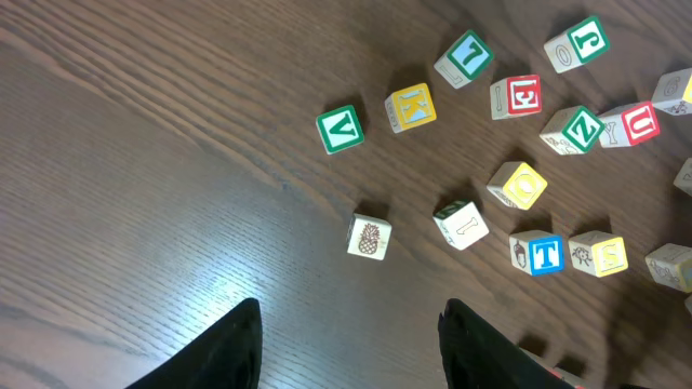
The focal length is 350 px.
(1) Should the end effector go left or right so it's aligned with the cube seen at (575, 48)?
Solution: Confirmed: right.
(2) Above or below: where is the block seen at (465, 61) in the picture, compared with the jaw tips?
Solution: The block seen at (465, 61) appears above the jaw tips in the picture.
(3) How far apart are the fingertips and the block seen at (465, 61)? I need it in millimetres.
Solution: Distance is 248 mm.
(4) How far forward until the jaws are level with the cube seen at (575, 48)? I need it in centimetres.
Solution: 24.0 cm ahead.
